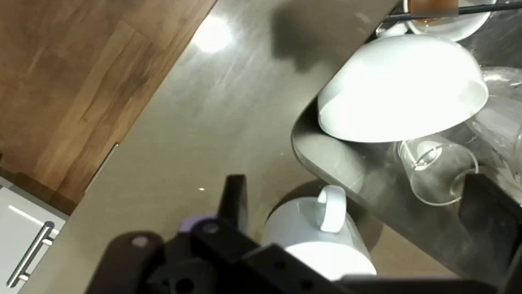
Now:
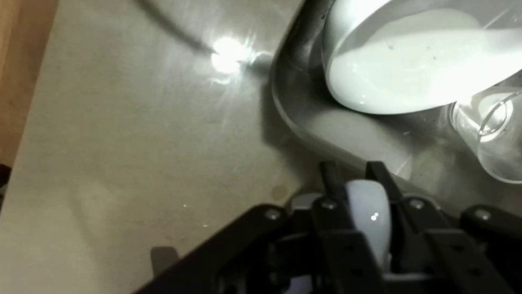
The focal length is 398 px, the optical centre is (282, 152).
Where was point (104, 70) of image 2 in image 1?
[190, 106]
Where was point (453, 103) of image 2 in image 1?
[400, 141]
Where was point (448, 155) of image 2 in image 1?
[391, 177]
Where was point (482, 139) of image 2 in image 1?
[416, 168]
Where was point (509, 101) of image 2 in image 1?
[440, 148]
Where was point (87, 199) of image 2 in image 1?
[155, 181]
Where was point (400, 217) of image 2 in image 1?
on the gripper
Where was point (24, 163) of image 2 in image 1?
[119, 152]
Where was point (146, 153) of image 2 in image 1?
[203, 159]
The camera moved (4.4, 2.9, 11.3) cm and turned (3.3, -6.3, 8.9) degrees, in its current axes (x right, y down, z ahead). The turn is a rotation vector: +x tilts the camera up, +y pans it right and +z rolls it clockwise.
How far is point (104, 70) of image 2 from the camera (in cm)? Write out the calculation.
Same point in image 1: (190, 106)
Lens distortion: small
Without the rotation = (190, 106) rotated by (-3.3, 6.3, -8.9) degrees = (231, 141)
Parallax in x = 231 − 104 = 127 px
Pixels from centre = 231 − 282 = -51 px
Depth = (focal length × move right − pixels from centre × move ahead) / parallax = (398 × 4.4 − (-51) × 11.3) / 127 = (1751.2 − (-576.3)) / 127 = 2327.5 / 127 = 18.3 cm
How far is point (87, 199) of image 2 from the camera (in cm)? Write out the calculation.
Same point in image 1: (155, 181)
Lens distortion: small
Without the rotation = (155, 181) rotated by (-3.3, 6.3, -8.9) degrees = (208, 219)
Parallax in x = 208 − 87 = 121 px
Pixels from centre = 208 − 282 = -74 px
Depth = (focal length × move right − pixels from centre × move ahead) / parallax = (398 × 4.4 − (-74) × 11.3) / 121 = (1751.2 − (-836.2)) / 121 = 2587.4 / 121 = 21.4 cm
